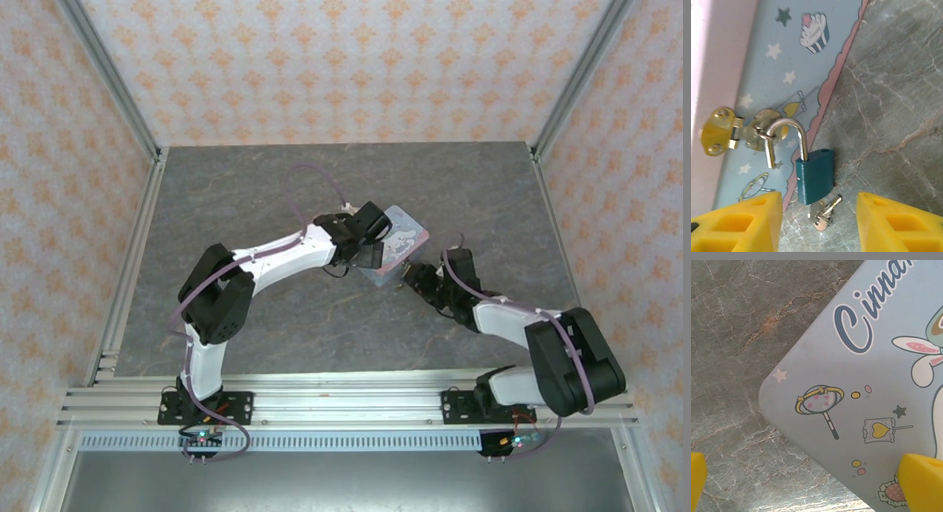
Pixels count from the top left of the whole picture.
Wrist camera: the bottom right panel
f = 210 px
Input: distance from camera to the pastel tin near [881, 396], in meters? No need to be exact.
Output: about 0.10 meters
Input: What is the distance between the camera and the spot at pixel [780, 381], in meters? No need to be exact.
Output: about 0.09 meters
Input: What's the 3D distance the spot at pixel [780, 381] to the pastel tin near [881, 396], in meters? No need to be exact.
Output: about 0.05 meters
